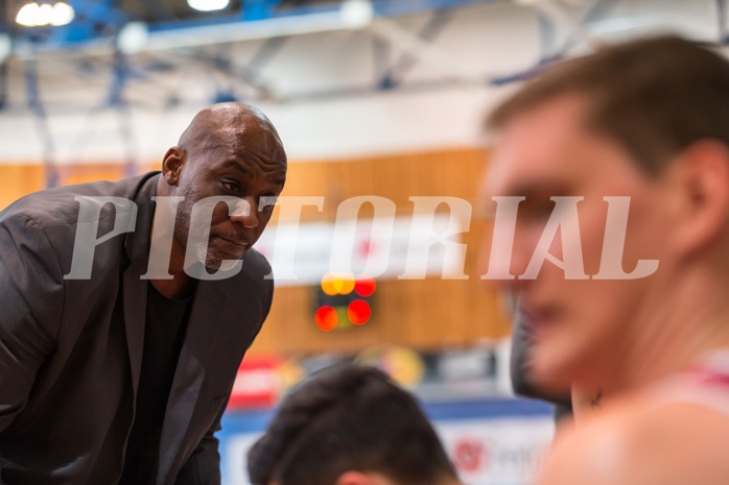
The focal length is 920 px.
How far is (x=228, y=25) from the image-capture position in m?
9.42

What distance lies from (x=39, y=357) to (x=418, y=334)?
9.23 metres

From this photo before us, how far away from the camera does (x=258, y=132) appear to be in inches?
95.2

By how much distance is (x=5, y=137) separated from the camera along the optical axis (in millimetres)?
12078

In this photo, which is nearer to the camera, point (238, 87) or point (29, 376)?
point (29, 376)

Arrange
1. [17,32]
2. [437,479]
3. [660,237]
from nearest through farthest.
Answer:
[660,237] → [437,479] → [17,32]

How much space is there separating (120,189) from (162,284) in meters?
0.28

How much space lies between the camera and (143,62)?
1116cm

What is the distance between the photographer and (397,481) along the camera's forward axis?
4.48 feet

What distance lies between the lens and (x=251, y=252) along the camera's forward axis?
279 cm

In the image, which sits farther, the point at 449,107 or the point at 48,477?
the point at 449,107

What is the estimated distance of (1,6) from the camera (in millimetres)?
10375

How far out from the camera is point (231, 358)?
8.73 ft

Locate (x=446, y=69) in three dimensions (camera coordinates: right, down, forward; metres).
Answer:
(0.97, -2.06, 10.92)

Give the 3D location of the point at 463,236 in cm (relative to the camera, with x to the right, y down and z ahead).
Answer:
(119, -8, 1112)

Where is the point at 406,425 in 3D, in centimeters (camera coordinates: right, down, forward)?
(7, 28, 143)

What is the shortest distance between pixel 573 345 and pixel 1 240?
185cm

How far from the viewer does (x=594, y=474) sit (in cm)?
54

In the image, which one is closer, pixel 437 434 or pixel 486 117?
pixel 486 117

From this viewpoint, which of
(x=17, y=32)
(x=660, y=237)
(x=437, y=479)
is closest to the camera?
(x=660, y=237)

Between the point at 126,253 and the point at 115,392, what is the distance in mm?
360

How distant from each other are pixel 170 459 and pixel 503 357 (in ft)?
27.5

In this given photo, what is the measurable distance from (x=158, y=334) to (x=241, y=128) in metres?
0.62
